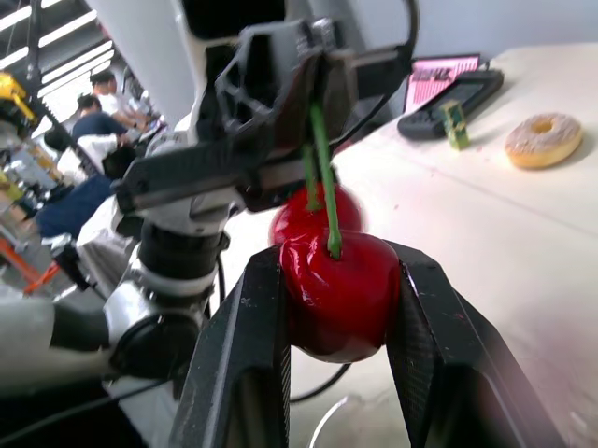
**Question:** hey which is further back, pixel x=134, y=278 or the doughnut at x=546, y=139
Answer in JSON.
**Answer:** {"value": "doughnut at x=546, y=139"}

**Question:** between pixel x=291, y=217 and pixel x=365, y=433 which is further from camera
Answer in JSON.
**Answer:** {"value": "pixel x=365, y=433"}

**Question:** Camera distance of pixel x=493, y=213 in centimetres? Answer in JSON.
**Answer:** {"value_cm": 40.7}

